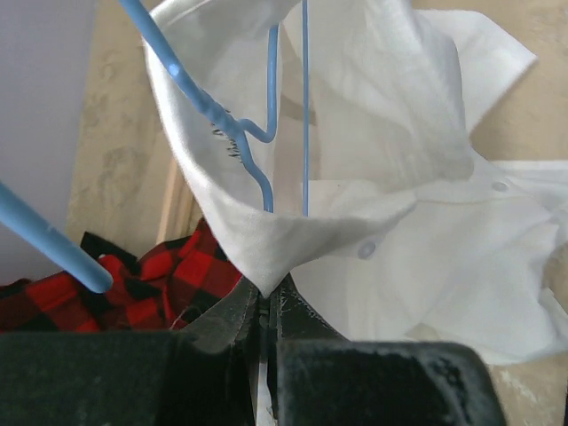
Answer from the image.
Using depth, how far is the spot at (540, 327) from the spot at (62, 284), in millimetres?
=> roughly 479 millimetres
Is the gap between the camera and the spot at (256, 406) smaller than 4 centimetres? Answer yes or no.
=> no
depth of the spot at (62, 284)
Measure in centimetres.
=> 39.7 centimetres or so.
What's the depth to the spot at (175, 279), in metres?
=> Close to 0.386 metres.
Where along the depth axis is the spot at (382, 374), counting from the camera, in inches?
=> The camera is 1.3 inches from the spot at (382, 374).
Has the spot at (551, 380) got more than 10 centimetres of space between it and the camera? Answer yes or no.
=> yes
